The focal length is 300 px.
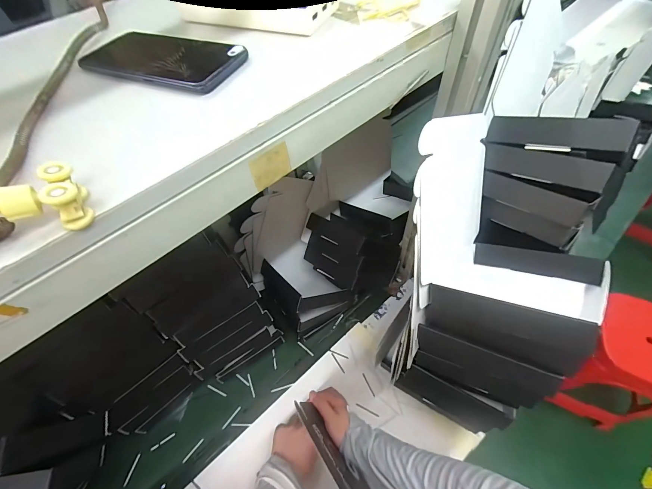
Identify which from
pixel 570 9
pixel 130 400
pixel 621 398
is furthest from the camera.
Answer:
pixel 570 9

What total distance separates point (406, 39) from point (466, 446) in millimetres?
666

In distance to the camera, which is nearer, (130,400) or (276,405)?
(130,400)

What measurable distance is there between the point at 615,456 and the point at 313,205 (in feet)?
5.303

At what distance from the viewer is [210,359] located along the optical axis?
567 millimetres

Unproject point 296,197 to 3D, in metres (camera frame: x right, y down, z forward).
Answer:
(-0.062, -0.100, 0.629)

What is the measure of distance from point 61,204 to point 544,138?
50.5 centimetres

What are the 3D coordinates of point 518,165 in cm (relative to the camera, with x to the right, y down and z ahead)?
(27.2, -11.1, 41.7)

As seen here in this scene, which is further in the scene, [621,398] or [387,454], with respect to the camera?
[621,398]

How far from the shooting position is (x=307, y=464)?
529 millimetres

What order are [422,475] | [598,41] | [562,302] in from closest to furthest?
[562,302] < [422,475] < [598,41]

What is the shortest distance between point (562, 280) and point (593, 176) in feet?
0.446

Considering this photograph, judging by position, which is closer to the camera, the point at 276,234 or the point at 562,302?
the point at 562,302

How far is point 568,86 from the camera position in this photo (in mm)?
605

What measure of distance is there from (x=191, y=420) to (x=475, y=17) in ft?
2.725

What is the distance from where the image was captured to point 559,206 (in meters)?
0.400

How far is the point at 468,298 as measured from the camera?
34.4 cm

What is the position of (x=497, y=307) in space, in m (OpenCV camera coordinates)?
(0.186, 0.068, 0.320)

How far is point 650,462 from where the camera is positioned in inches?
46.03

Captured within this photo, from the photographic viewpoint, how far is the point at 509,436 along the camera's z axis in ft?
4.203

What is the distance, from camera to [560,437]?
49.22 inches

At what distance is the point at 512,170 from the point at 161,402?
756 millimetres

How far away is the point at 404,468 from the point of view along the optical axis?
415 millimetres
